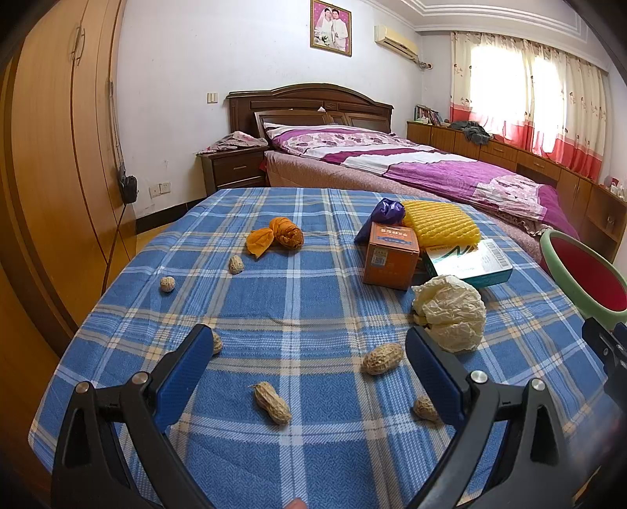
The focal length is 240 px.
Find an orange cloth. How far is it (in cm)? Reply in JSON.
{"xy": [288, 234], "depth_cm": 26.5}
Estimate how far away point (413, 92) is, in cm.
277.3
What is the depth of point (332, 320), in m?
0.184
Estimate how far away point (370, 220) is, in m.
0.252
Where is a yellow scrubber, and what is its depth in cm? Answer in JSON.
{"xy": [438, 223], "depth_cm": 21.7}
